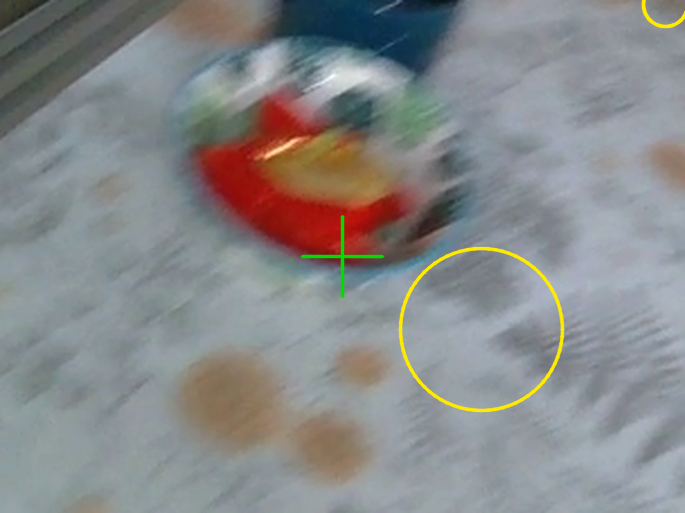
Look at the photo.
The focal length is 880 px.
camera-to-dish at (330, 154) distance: 36.7 cm
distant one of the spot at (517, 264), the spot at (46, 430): The spot at (517, 264)
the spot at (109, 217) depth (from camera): 36.9 cm
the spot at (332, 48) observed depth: 38.7 cm
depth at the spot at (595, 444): 36.5 cm
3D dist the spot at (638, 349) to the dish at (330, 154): 17.2 cm
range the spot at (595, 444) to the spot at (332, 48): 20.6 cm
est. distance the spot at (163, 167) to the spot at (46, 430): 13.0 cm
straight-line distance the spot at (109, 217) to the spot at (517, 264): 18.5 cm
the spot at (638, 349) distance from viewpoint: 40.3 cm
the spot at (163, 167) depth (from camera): 39.2 cm
